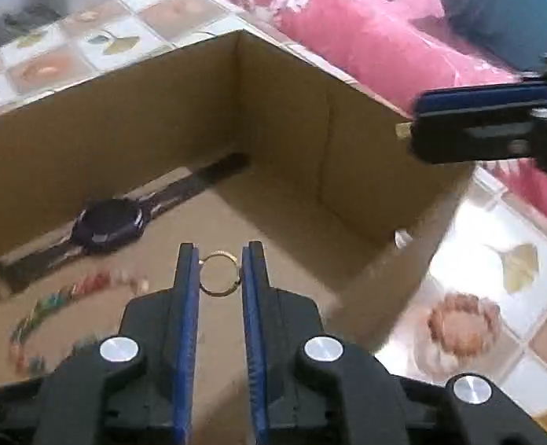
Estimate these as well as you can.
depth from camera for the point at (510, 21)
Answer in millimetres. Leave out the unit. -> 516
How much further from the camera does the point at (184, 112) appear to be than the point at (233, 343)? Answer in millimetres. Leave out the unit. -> 71
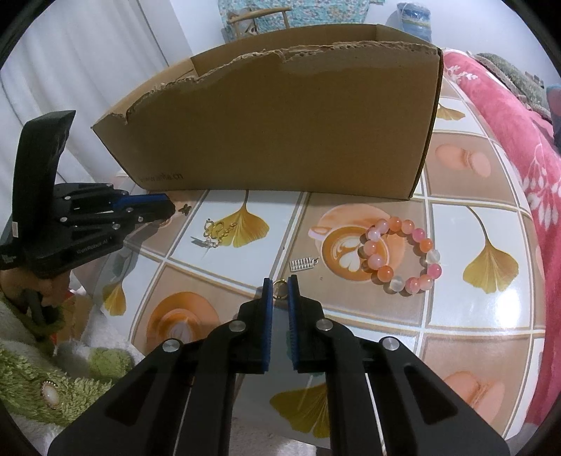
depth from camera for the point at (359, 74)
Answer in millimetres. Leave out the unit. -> 78
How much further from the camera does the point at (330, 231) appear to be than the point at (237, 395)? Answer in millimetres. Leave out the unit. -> 48
